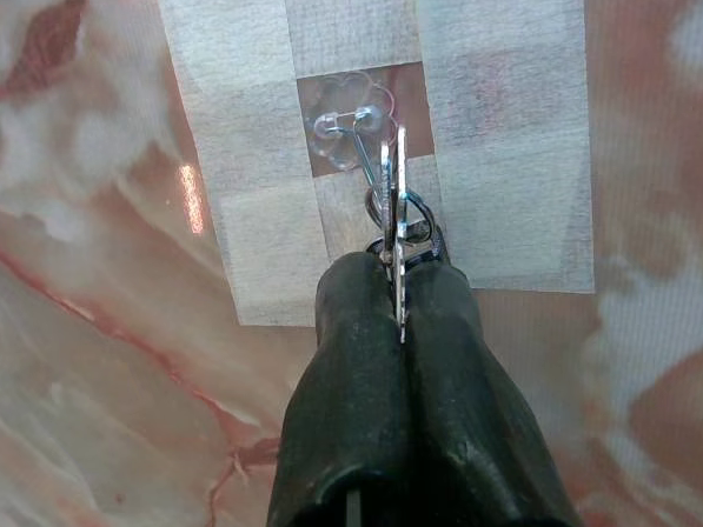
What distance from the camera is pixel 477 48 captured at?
10.4cm

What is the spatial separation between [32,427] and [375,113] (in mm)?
200

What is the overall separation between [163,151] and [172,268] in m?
0.04

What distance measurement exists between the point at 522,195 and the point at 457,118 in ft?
0.08

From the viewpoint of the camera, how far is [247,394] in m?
0.16

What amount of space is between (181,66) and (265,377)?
0.10 m

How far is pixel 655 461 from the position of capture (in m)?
0.13

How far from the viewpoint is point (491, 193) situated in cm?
11.5

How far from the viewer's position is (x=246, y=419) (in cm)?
16.7

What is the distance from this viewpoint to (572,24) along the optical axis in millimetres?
98

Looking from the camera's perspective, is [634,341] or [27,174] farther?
[27,174]

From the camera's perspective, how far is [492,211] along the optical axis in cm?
11.6

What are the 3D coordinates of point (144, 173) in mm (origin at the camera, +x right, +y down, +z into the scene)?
(-61, -27, 141)

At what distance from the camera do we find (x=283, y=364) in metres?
0.15

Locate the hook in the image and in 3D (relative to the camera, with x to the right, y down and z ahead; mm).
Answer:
(365, 162), at (3, -25, 120)

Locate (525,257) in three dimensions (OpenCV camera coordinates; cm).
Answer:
(4.3, -0.2, 11.8)

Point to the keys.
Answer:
[395, 227]

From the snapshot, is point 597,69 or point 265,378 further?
point 265,378

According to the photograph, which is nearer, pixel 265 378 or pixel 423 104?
pixel 423 104
